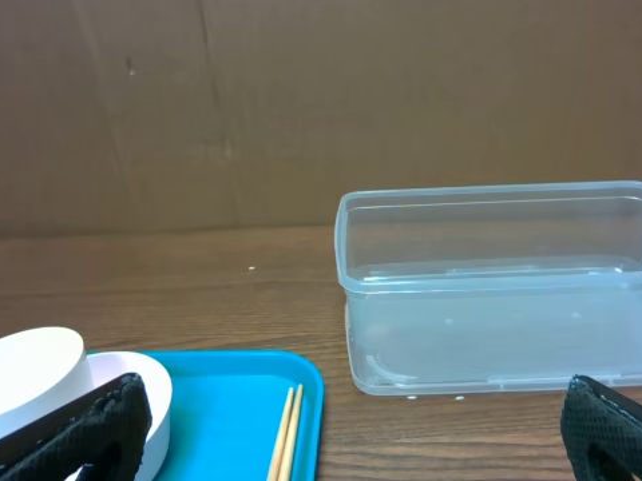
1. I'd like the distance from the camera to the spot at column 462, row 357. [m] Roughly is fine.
0.32
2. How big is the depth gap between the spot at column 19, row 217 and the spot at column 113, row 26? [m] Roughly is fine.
0.13
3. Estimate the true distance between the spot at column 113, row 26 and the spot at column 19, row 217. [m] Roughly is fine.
0.32
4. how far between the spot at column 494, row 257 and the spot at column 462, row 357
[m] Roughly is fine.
0.18
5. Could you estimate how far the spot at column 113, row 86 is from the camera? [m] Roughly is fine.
0.57
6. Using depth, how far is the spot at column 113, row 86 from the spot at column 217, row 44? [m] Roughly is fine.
0.15
